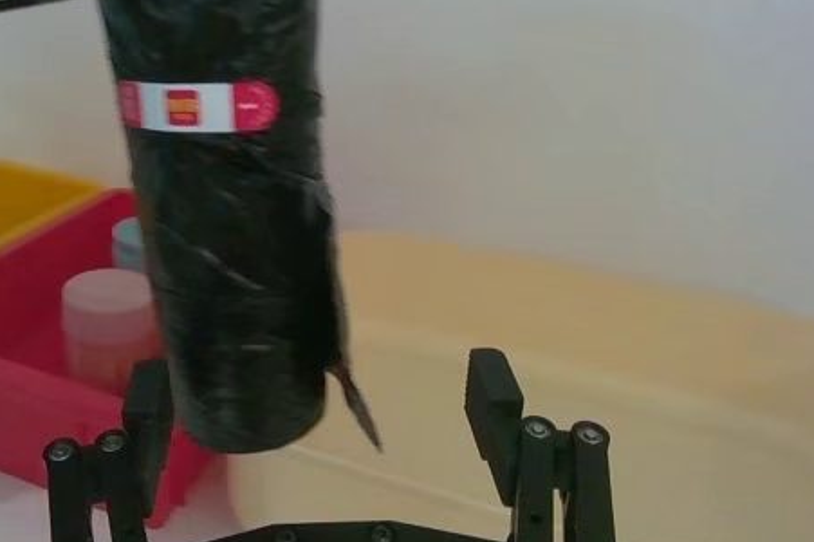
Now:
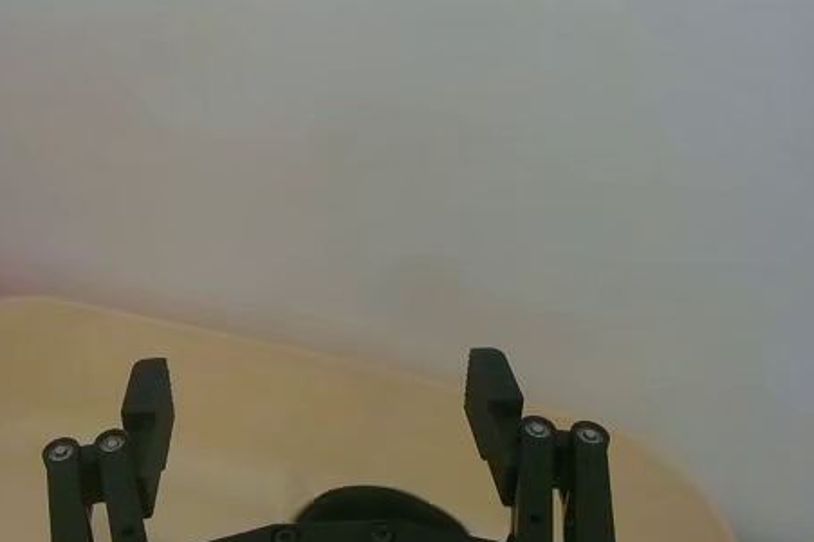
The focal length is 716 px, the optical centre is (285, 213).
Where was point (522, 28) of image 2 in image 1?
[737, 36]
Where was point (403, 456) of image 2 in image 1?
[653, 354]
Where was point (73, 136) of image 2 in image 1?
[396, 128]
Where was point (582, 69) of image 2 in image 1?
[783, 63]
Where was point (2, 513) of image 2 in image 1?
[366, 375]
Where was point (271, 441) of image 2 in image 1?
[548, 344]
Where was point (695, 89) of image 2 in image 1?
out of view
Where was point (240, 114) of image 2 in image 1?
[523, 107]
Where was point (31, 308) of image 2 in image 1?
[378, 239]
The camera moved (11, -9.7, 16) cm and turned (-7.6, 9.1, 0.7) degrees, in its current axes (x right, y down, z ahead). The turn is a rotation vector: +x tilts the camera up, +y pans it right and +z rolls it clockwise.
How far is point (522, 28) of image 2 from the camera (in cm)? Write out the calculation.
In image 1: (737, 36)
Lens distortion: small
Corrected for the turn = (737, 36) rotated by (7.6, -9.1, -0.7) degrees = (603, -54)
Shift in y = -54 − 28 = -82 px
Pixels from centre = -54 − 213 = -267 px
Depth = (focal length × move down − pixels from centre × move ahead) ÷ shift = (716 × (-9.7) − (-267) × 16) ÷ (-82) = (-6945.2 − (-4272)) ÷ (-82) = -2673.2 ÷ (-82) = 32.6 cm
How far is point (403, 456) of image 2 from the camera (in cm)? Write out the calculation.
In image 1: (653, 354)
Lens distortion: small
Corrected for the turn = (653, 354) rotated by (7.6, -9.1, -0.7) degrees = (515, 248)
Shift in y = 248 − 456 = -208 px
Pixels from centre = 248 − 213 = 35 px
Depth = (focal length × move down − pixels from centre × move ahead) ÷ shift = (716 × (-9.7) − 35 × 16) ÷ (-208) = (-6945.2 − 560) ÷ (-208) = -7505.2 ÷ (-208) = 36.1 cm
